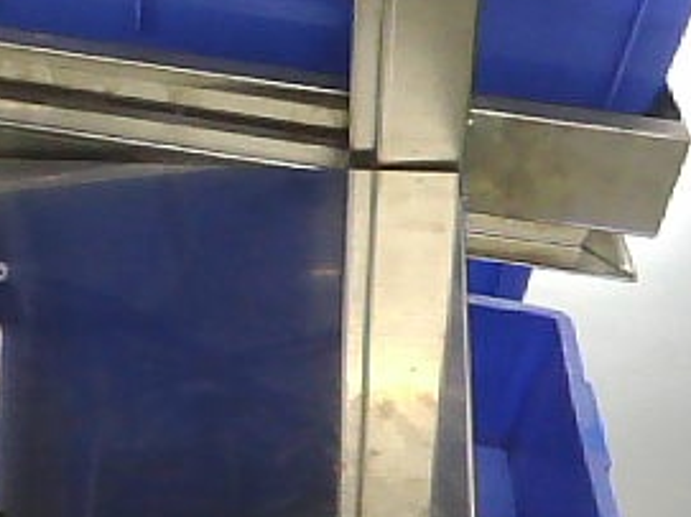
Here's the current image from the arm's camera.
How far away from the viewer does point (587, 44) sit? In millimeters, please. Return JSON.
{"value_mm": 793}
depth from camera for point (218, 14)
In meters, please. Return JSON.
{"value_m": 0.79}
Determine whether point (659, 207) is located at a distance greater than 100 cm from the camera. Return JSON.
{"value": false}
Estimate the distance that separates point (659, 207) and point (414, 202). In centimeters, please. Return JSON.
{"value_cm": 18}
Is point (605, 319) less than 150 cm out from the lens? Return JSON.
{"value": false}
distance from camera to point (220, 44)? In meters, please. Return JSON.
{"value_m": 0.79}
